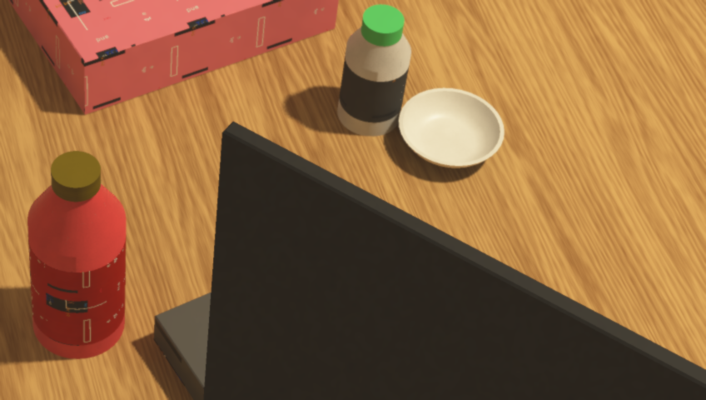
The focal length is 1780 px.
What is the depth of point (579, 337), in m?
0.683
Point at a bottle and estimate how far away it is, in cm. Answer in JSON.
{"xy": [77, 260], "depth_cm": 109.7}
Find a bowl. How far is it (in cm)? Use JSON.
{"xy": [451, 127], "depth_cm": 134.3}
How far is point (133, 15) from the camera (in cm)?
131.3
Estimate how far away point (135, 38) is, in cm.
129.7
